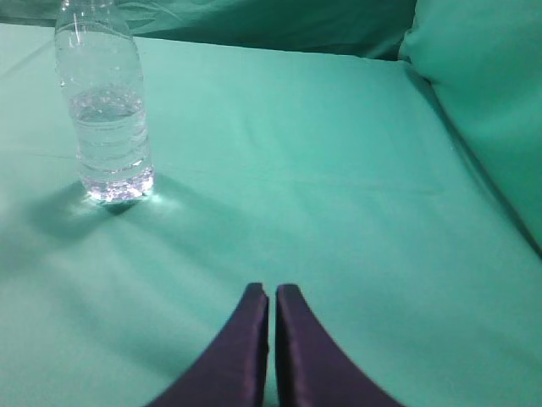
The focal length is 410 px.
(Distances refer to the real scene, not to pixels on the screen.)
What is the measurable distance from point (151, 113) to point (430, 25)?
14.72 inches

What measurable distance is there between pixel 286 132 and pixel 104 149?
0.687ft

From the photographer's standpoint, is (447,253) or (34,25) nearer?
(447,253)

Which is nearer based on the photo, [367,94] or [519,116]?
[519,116]

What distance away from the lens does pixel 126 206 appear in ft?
1.143

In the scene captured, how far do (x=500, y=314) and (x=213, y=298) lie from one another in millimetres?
195

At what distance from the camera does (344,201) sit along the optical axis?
1.217 feet

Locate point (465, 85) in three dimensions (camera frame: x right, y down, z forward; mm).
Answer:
(209, -112, 453)

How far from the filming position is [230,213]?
349mm

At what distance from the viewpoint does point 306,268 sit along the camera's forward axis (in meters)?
0.306

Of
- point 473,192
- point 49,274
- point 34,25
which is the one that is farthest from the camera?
point 34,25

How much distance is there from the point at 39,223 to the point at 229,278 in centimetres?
15.9

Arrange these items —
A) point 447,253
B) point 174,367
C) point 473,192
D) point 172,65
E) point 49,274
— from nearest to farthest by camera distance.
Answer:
1. point 174,367
2. point 49,274
3. point 447,253
4. point 473,192
5. point 172,65

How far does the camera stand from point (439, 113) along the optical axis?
520 millimetres

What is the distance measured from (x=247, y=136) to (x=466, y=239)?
0.235m

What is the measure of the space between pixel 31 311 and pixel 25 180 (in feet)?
0.481

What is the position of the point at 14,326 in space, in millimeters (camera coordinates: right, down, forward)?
(-158, 84, 256)

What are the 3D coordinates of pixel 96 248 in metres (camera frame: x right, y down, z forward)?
(-0.131, 0.045, 0.310)

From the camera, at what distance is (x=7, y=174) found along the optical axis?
14.57 inches

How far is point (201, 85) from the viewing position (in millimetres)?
547

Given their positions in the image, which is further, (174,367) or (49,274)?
(49,274)

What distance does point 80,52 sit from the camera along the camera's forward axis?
0.261 m

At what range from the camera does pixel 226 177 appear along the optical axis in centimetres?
38.9
